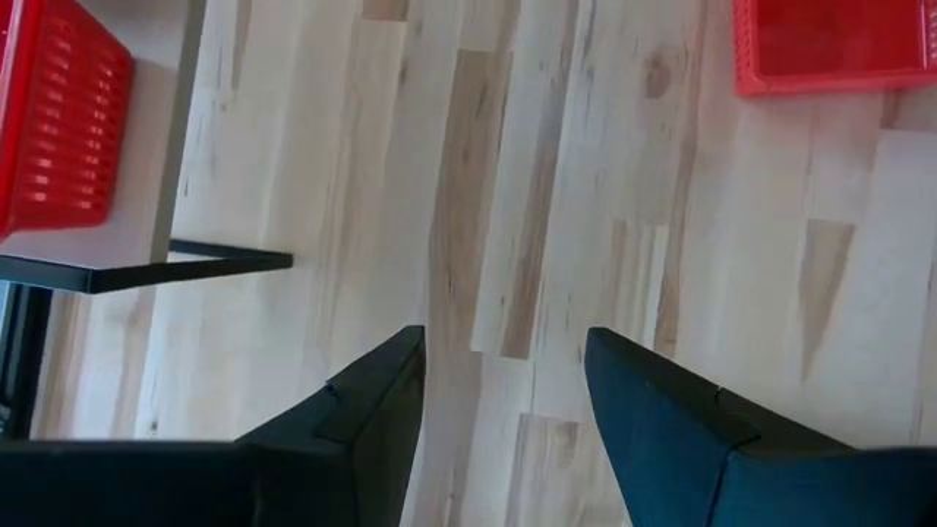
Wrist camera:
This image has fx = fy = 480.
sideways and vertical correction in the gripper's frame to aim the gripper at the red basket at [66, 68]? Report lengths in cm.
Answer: You'd move 18.1 centimetres left and 6.7 centimetres up.
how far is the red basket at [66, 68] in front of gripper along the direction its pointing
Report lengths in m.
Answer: 0.117 metres in the pointing direction.
